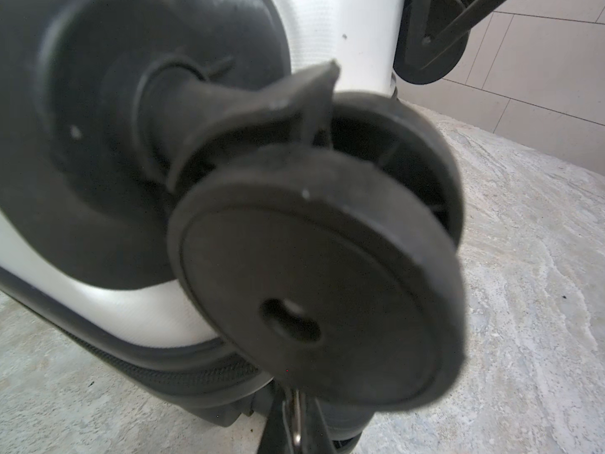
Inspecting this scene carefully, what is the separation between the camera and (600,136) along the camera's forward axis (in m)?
0.501

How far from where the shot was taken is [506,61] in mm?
568

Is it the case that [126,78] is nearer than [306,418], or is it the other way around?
[126,78]

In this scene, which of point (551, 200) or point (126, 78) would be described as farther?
point (551, 200)

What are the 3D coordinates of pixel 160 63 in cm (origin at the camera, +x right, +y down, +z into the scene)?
(-2.5, -2.7, 4.9)

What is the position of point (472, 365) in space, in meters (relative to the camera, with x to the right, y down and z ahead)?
(0.132, 0.101, 0.220)

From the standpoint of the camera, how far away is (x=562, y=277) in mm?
293

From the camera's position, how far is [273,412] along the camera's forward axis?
0.247 feet

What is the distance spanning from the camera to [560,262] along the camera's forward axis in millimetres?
309

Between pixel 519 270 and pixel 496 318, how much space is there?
3.00 inches

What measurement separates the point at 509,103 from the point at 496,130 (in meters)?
0.050

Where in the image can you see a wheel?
[314, 295]

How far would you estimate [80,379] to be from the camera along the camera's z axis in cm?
19.2

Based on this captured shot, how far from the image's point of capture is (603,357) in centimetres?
23.2

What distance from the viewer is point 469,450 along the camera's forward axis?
178mm

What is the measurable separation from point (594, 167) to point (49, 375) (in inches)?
30.91

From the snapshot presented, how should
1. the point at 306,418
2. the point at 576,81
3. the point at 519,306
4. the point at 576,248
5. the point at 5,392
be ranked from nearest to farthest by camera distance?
the point at 306,418 < the point at 5,392 < the point at 519,306 < the point at 576,248 < the point at 576,81

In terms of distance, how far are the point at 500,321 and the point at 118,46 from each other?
0.307m
